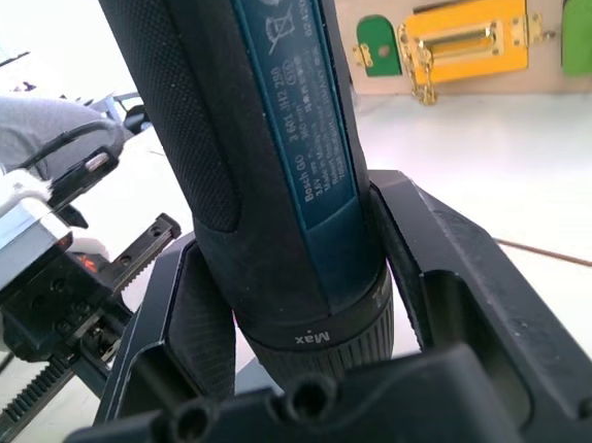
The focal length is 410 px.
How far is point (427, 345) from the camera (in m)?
0.062
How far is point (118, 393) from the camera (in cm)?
5.7
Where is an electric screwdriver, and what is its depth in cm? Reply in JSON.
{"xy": [226, 33], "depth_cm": 5.3}
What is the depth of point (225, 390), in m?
0.071
